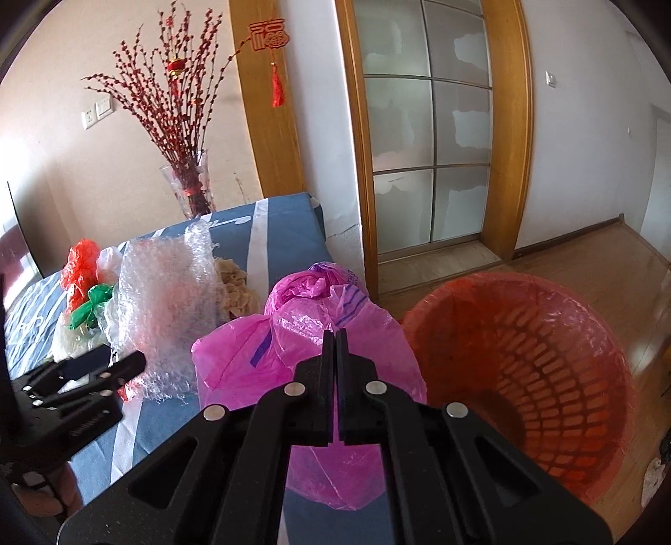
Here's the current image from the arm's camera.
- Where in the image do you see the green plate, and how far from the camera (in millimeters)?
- There isn't a green plate in this view.
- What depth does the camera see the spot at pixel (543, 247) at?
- Approximately 1455 mm
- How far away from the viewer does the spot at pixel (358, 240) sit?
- Approximately 1100 mm
